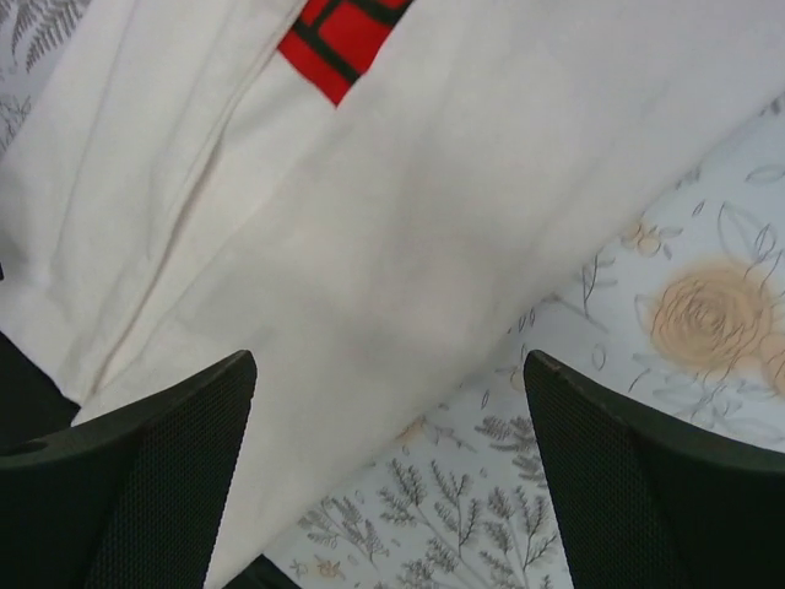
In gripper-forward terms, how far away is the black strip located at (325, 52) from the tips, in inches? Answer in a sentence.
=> The fingertips would draw level with the black strip located at (325, 52) after a forward move of 5.4 inches.
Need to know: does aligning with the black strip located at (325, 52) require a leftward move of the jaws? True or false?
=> True
